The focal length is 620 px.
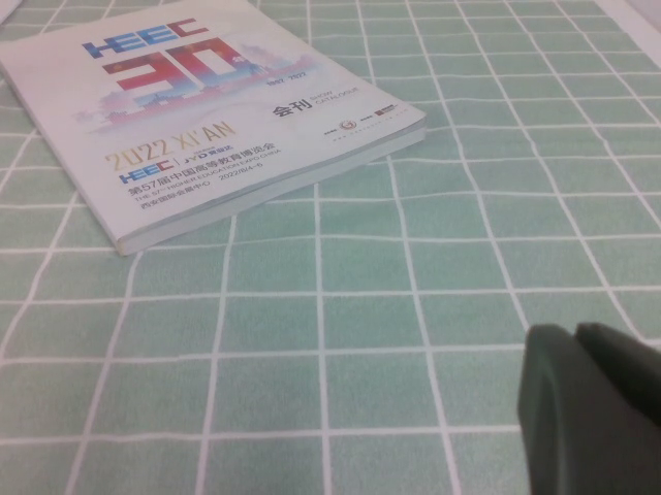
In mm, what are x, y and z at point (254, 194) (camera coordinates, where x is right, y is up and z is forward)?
(-39, 35, 358)

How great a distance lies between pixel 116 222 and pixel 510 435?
221 mm

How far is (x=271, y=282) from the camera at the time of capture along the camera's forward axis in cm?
31.0

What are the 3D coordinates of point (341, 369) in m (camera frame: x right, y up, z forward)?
(0.008, -0.050, 0.269)

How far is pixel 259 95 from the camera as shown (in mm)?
444

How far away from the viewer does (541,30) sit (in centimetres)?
55.4

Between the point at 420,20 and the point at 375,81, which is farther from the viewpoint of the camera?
the point at 420,20

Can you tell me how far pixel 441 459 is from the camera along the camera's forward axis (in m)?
0.24

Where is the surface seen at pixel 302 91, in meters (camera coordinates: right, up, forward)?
(-0.014, 0.117, 0.448)

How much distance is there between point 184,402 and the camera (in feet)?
0.84

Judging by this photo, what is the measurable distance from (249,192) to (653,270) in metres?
0.22

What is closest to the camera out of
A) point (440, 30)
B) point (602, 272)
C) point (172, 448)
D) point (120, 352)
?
point (172, 448)

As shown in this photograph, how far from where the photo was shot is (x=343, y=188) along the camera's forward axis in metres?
0.37

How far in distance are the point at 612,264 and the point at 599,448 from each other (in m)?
0.28

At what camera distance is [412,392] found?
261 mm

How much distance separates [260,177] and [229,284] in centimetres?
8.2

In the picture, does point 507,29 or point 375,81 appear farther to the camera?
point 507,29

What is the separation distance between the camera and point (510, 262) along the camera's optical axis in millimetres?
323

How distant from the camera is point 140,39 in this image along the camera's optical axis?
0.52m

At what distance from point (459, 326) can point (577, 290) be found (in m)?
0.07

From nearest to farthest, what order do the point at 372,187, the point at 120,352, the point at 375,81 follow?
the point at 120,352, the point at 372,187, the point at 375,81

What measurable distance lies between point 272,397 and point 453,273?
0.379 ft

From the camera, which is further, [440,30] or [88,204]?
[440,30]
